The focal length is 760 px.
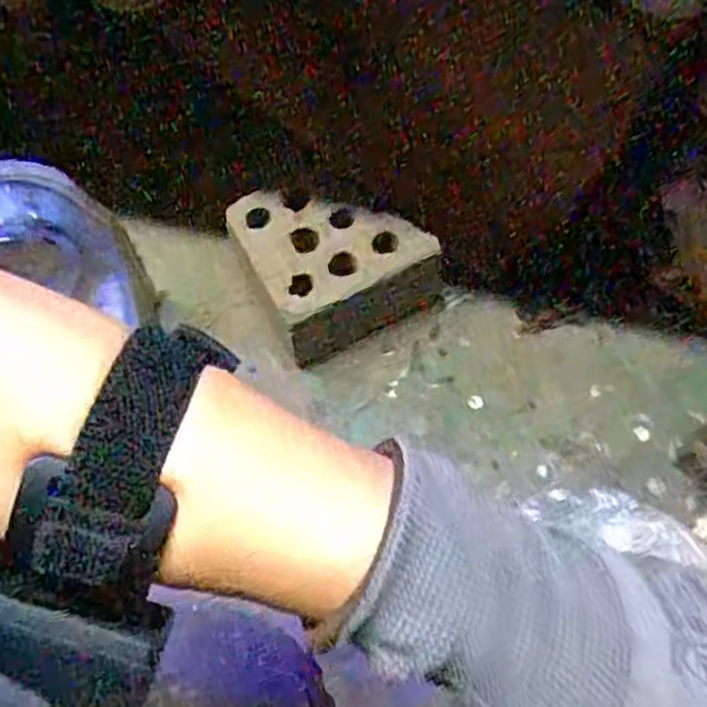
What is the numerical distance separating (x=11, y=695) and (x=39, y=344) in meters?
0.420

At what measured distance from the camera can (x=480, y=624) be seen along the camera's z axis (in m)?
0.186

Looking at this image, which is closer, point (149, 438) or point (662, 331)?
point (149, 438)

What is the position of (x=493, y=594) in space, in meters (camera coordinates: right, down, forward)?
(0.034, 0.059, 0.188)

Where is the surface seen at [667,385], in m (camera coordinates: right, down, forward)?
(0.223, 0.022, 0.548)

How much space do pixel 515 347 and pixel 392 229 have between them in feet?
0.446

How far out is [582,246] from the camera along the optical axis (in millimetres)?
559

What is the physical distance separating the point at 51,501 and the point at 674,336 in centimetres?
49.4

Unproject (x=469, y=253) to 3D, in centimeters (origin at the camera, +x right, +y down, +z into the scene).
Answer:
(8.5, -7.4, 56.1)

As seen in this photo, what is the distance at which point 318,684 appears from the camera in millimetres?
479

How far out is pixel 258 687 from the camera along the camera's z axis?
0.480 m

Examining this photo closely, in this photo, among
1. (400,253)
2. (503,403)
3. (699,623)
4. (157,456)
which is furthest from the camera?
(503,403)

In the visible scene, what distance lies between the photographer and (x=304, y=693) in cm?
47.8

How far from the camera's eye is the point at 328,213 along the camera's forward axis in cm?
51.9

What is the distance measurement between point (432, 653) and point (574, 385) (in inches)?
15.95

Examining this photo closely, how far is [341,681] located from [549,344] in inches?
11.00

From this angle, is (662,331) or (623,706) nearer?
(623,706)

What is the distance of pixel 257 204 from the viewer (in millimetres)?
525

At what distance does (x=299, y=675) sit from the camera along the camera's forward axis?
0.481 m

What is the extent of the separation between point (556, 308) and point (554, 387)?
0.198 ft

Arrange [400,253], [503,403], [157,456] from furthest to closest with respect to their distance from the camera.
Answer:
[503,403] → [400,253] → [157,456]

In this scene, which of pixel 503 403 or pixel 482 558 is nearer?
pixel 482 558

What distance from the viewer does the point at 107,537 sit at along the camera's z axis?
0.176 meters
